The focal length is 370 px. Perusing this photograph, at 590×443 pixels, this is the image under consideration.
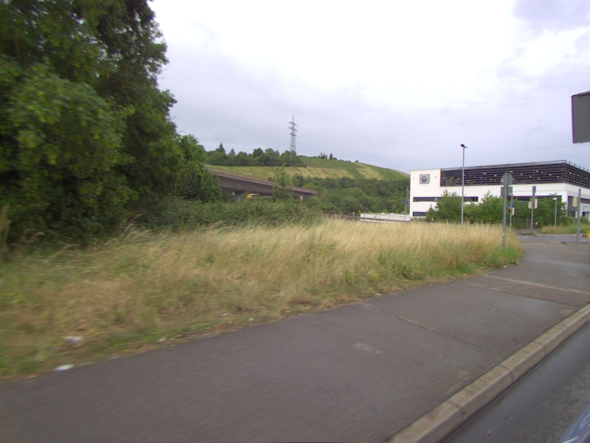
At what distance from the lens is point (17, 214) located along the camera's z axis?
25.1ft

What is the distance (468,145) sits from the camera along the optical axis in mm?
36137

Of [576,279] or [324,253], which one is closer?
[324,253]

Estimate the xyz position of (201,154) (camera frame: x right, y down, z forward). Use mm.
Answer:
(-8223, -5674, 32574)

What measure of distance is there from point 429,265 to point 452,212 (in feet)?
143

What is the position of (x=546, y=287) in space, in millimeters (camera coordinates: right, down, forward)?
(4997, 1259, 7087)

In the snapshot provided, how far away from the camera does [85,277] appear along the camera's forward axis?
5.70 meters

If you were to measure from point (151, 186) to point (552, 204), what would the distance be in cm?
5538

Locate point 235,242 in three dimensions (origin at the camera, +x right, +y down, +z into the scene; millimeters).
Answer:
(-1601, 546, 10062)

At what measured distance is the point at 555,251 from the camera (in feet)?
47.8

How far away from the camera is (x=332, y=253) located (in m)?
8.10

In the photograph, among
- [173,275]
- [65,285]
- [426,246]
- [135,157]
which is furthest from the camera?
[135,157]

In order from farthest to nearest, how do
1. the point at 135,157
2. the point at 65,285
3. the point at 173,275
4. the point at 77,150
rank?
the point at 135,157 > the point at 77,150 > the point at 173,275 > the point at 65,285

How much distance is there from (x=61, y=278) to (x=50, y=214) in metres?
4.95

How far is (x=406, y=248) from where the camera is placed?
8.73 m

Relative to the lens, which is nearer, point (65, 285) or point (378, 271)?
point (65, 285)

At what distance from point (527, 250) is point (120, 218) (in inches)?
621

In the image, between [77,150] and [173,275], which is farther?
[77,150]

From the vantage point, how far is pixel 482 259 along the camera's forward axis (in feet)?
33.0

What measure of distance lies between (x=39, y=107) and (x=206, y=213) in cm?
844

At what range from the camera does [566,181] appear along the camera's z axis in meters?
71.7

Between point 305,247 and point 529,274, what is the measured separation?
214 inches

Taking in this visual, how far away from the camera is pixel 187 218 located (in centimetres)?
1434
